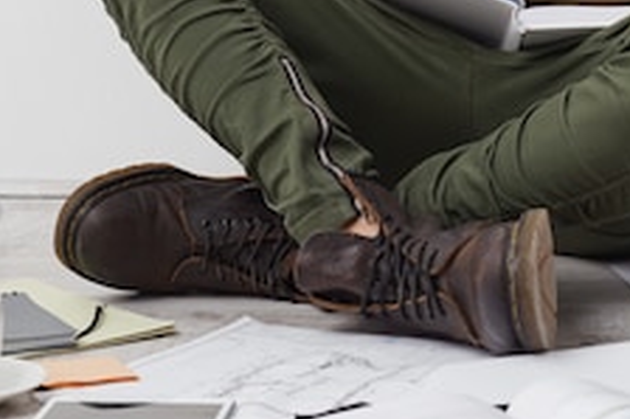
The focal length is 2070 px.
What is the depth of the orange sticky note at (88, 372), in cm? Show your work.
Edges: (41, 382), (134, 373)
Real span: about 8.0 cm
Span in the image = sqrt((134 - 41)^2 + (382 - 373)^2) = 93 px
Depth = focal length * real span / span in the image = 2070 * 8.0 / 93 = 178.1 cm
